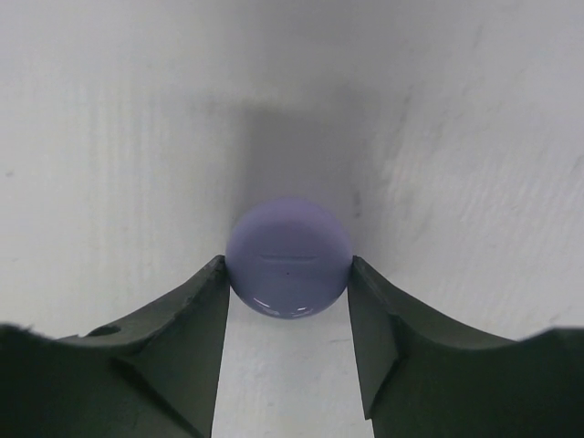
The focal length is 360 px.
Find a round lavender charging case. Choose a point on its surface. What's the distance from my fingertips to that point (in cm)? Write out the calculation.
Where the fingertips would meet: at (289, 263), depth ≈ 14.9 cm
Round lavender charging case: at (288, 246), depth ≈ 12.8 cm
Forward = object depth − fingertip depth = 12.8 − 14.9 = -2.1 cm
Right of the fingertips ≈ 0.0 cm
Down from the fingertips ≈ -0.9 cm
Straight-line distance = √(forward² + right² + down²) = √((-2.1)² + 0.0² + (-0.9)²) = 2.3 cm
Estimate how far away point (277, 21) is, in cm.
12.6
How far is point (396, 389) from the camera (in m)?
0.077
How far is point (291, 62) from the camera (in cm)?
13.0
